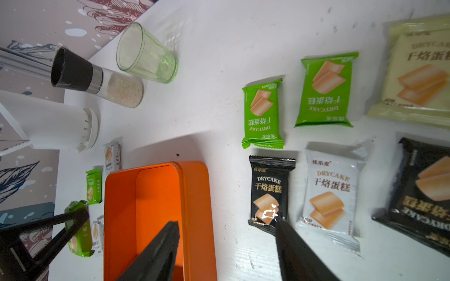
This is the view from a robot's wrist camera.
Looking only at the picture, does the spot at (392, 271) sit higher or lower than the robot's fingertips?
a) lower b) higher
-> a)
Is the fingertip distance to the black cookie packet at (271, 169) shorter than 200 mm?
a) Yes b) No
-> a)
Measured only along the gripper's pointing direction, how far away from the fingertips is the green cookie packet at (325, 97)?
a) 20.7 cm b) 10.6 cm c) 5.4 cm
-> b)
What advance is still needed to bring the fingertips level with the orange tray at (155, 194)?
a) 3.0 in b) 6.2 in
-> b)
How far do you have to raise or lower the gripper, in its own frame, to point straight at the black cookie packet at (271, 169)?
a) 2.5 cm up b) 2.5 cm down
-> b)
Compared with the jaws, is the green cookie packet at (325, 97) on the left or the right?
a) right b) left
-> a)
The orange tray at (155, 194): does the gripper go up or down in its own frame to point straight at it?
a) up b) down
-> b)
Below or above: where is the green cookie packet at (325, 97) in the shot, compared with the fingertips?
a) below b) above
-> b)
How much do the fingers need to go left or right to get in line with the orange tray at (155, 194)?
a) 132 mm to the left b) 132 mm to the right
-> a)
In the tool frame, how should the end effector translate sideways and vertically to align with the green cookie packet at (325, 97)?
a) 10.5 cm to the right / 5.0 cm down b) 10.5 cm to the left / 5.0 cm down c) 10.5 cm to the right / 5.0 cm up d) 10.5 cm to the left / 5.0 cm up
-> c)
